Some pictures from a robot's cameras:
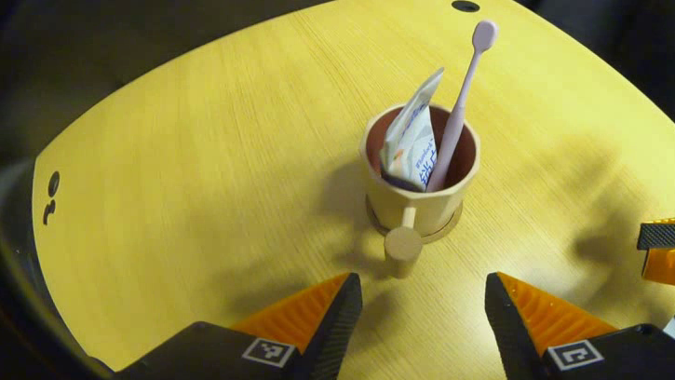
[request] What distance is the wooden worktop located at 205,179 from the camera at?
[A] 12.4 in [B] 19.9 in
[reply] [A] 12.4 in
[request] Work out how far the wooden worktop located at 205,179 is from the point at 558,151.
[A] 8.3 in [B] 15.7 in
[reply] [B] 15.7 in
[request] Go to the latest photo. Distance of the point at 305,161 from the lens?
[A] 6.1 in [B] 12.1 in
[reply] [B] 12.1 in
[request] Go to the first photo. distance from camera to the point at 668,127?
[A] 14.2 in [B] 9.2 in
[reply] [B] 9.2 in
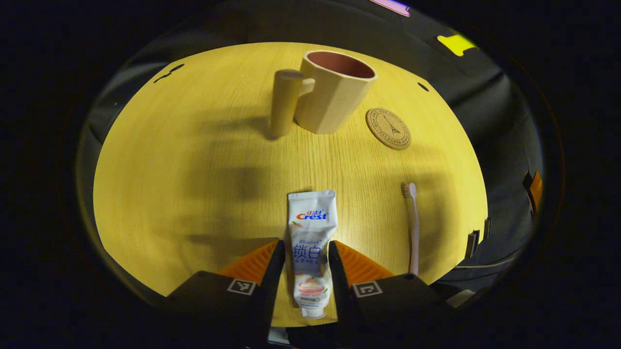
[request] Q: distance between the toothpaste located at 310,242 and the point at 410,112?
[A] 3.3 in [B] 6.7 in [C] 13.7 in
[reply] [C] 13.7 in
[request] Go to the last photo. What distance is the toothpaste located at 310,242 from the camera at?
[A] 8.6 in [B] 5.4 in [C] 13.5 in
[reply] [B] 5.4 in
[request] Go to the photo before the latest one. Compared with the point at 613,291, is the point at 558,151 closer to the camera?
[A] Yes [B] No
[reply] [B] No
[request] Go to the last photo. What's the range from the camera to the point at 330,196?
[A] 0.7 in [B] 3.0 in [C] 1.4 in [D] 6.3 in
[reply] [D] 6.3 in
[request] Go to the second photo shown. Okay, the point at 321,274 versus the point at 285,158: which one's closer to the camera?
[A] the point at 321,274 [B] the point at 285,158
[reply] [A] the point at 321,274
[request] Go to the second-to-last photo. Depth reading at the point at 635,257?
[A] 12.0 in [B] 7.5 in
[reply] [B] 7.5 in
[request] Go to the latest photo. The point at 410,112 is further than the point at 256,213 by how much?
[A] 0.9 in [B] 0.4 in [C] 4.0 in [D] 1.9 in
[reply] [C] 4.0 in
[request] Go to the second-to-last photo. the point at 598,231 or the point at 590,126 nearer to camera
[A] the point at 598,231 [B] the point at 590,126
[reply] [A] the point at 598,231
